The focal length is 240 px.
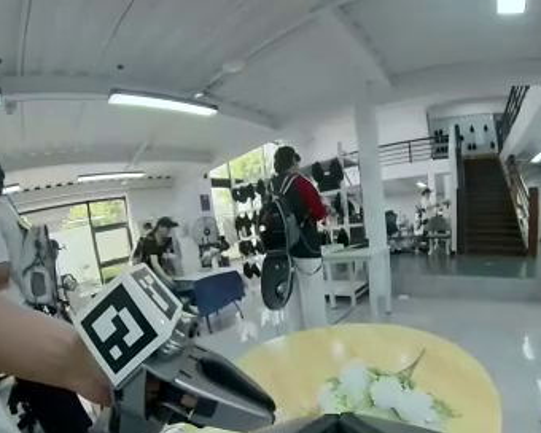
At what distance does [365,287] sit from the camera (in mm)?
2979

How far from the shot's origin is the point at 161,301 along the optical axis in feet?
0.689

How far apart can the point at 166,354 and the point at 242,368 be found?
1.382ft

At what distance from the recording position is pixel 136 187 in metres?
5.655

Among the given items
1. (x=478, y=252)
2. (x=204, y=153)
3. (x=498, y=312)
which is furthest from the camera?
(x=204, y=153)

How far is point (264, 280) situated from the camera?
5.913ft

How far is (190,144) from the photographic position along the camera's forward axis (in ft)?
15.227

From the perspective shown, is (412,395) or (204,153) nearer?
(412,395)

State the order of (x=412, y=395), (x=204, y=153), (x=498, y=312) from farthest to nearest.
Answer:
(x=204, y=153)
(x=498, y=312)
(x=412, y=395)

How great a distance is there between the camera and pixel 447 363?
1.078 feet

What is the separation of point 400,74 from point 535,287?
3.138 m

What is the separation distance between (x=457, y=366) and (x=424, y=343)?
0.125 meters

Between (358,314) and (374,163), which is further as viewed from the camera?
(374,163)

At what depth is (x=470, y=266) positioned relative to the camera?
2.640 metres

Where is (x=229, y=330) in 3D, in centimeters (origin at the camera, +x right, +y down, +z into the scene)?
(-53.3, 129.1, 269.7)

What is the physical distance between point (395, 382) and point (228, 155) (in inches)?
199.00

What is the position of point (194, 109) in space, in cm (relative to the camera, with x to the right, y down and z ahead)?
(-87.3, -121.8, 287.3)

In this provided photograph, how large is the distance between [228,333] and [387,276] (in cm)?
191.8

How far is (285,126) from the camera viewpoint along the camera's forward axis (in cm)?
410.1

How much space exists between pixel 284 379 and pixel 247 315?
2814mm

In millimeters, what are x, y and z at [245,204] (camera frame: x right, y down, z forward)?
(-386, -189, 4028)

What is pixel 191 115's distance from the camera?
3641mm
